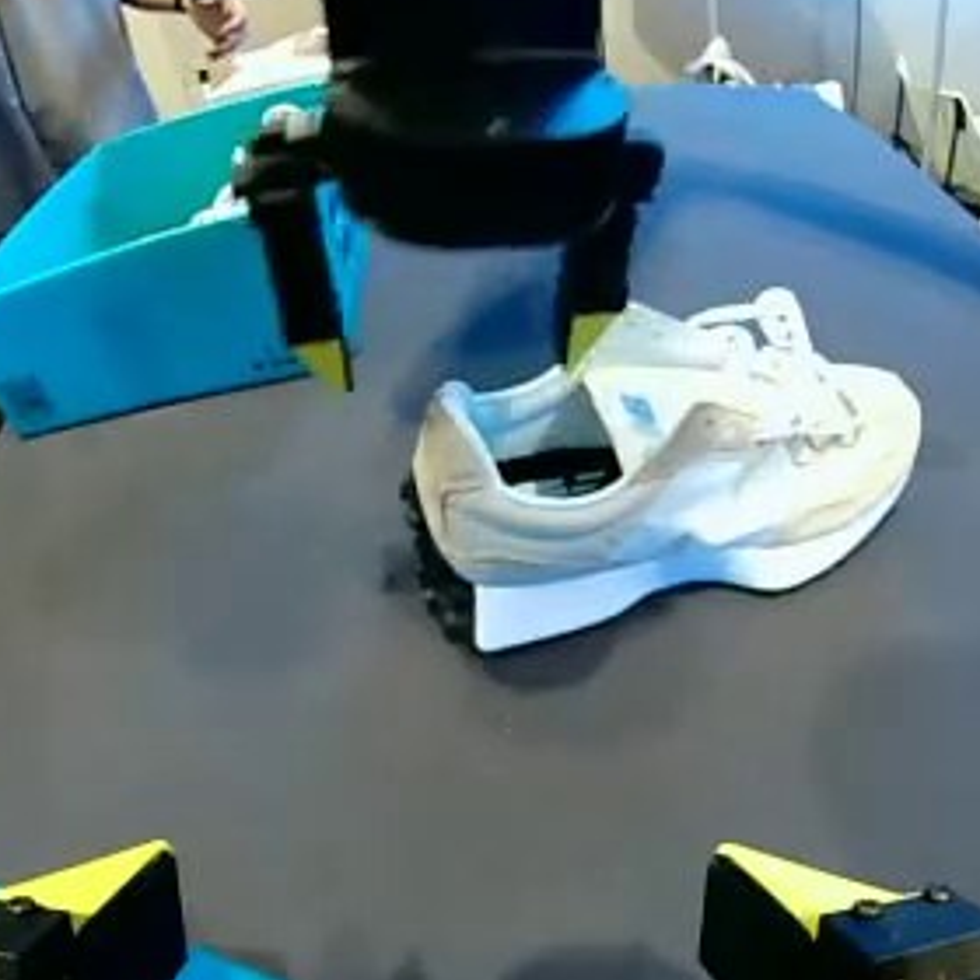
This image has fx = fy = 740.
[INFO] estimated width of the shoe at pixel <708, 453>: 135 mm.
